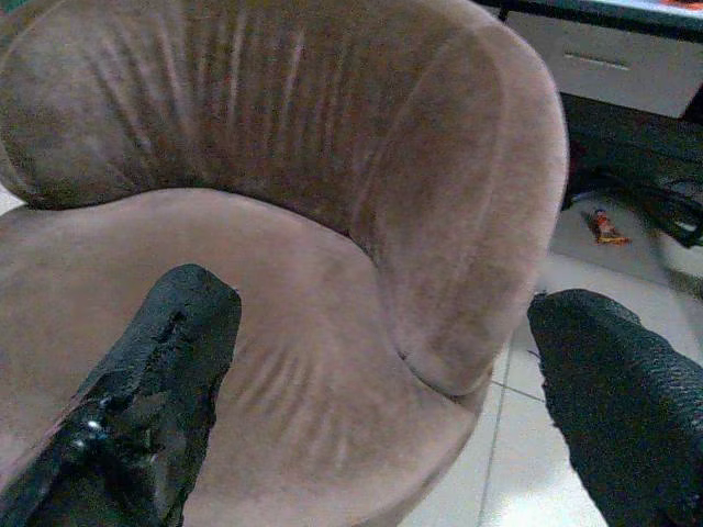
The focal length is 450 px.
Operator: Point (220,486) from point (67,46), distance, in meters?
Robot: Around 0.652 meters, point to point.
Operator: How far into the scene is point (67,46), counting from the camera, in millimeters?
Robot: It's about 660 millimeters away.
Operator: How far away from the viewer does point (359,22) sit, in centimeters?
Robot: Close to 64.3 centimeters.
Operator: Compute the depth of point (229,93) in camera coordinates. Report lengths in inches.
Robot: It's roughly 28.4 inches from the lens.
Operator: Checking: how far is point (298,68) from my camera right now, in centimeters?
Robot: 67.9 centimeters, roughly.
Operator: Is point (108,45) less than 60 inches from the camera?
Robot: yes
